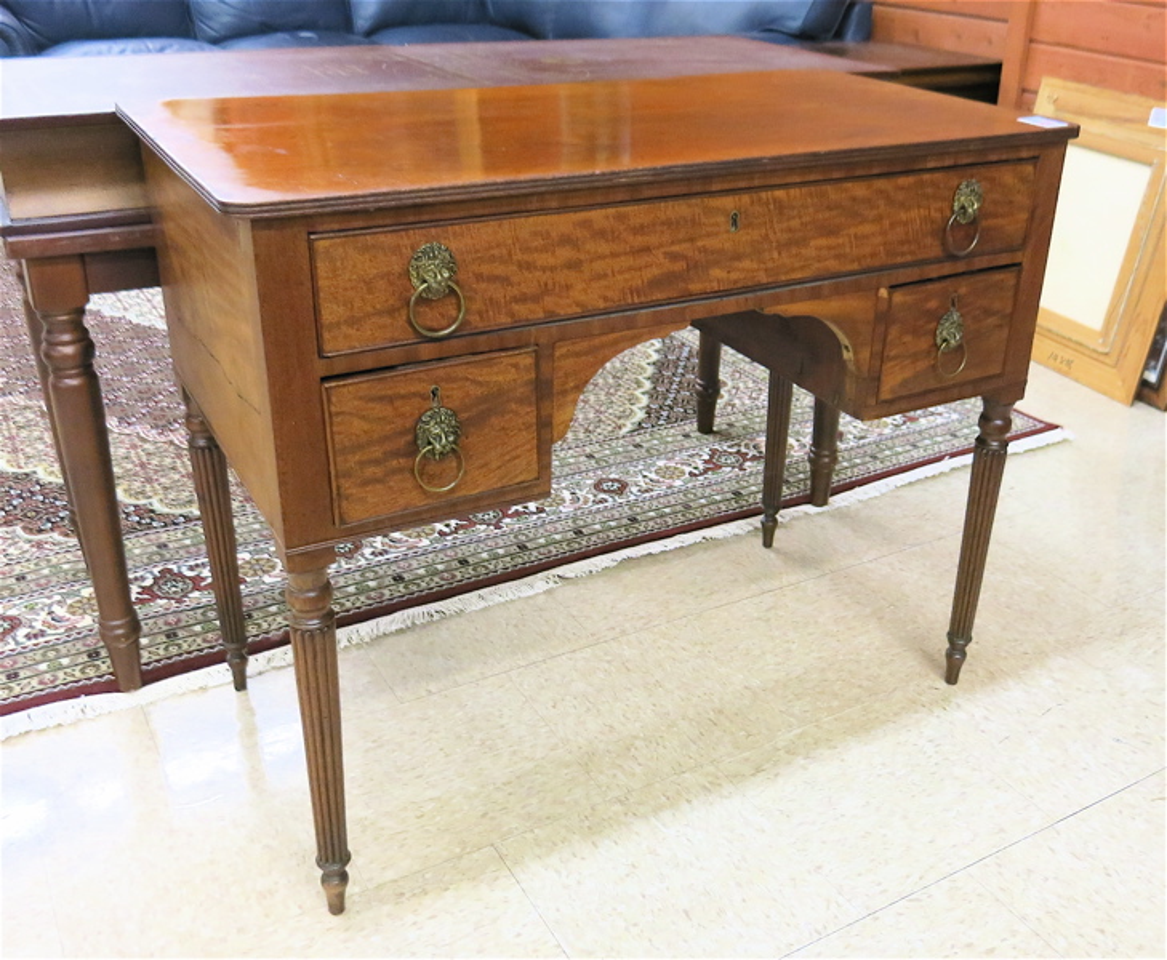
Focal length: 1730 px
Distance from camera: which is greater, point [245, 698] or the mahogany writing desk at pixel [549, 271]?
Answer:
Point [245, 698]
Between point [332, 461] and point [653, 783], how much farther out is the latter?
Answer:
Around 0.47 m
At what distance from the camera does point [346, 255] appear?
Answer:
Around 1.79 m
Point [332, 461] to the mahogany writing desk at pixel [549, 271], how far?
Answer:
Around 0.32 m
